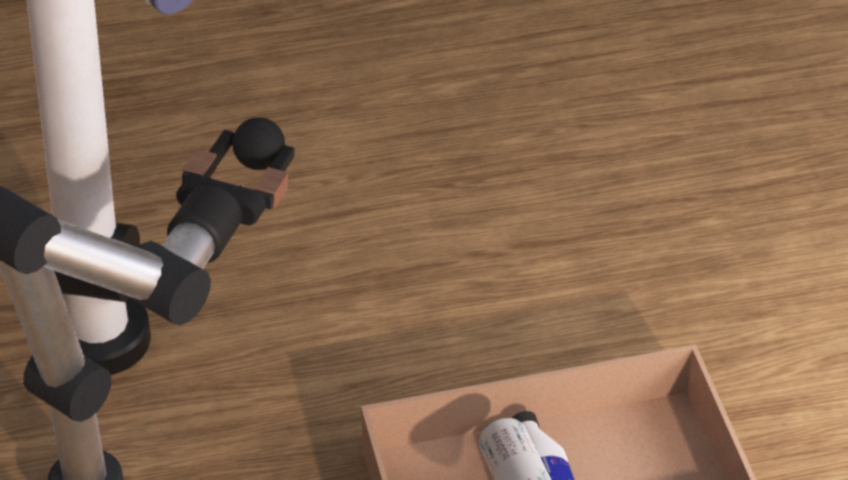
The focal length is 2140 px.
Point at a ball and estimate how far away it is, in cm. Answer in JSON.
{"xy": [257, 143], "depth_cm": 226.3}
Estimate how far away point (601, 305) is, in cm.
252.1
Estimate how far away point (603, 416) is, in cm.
239.5
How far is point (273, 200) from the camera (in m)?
2.216
